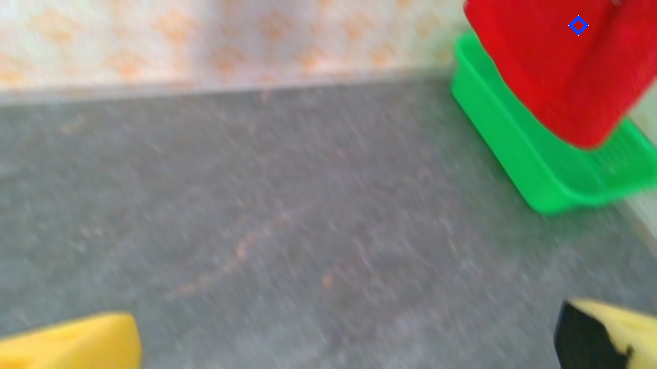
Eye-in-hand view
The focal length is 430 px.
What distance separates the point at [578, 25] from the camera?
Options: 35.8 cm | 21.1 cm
35.8 cm
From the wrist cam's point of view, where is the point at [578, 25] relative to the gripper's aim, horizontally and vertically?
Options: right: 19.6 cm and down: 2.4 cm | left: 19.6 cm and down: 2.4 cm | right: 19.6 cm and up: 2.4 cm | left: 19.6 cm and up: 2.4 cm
right: 19.6 cm and up: 2.4 cm
